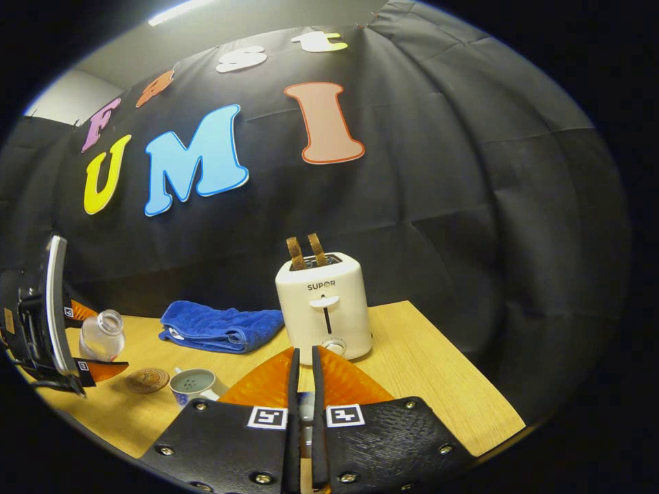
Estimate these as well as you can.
From this vantage point, how far off is the surface at 359,328? Tell me briefly.
About 280 millimeters.
What's the distance to the surface at 309,149 from the camera position? Tell me briefly.
491 millimeters.
Distance of the surface at 382,242 from the lens? Tell me briefly.
I'd say 509 millimeters.
What's the depth of the surface at 148,114 in this frame? Tell me briefly.
Its depth is about 450 millimeters.
Check whether the distance from the camera to the surface at 449,148 exceeds 300 millimeters.
yes
